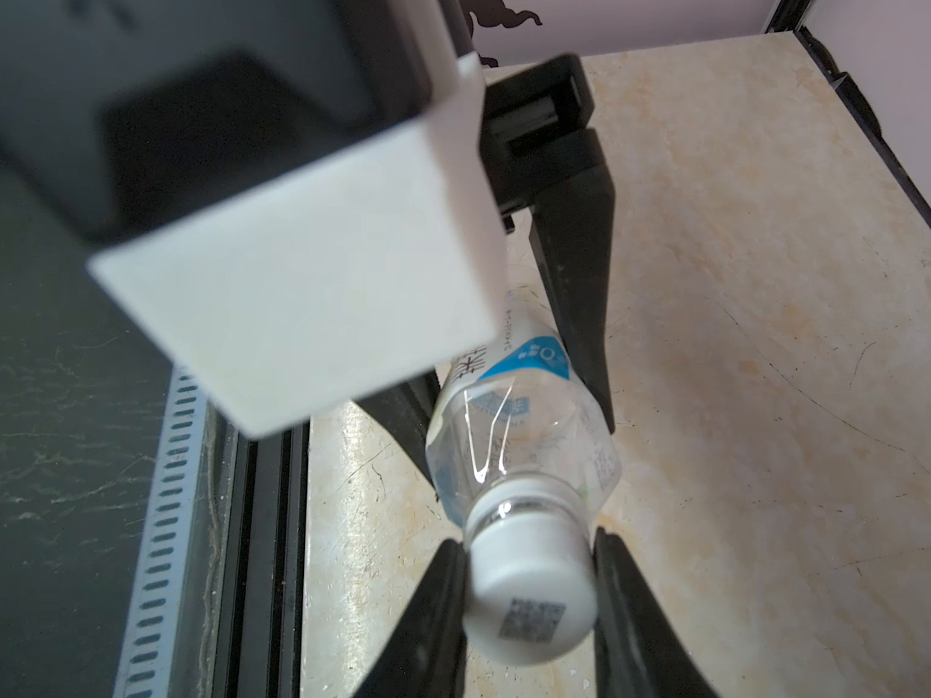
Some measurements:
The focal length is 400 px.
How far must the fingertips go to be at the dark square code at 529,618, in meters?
Approximately 0.012 m.

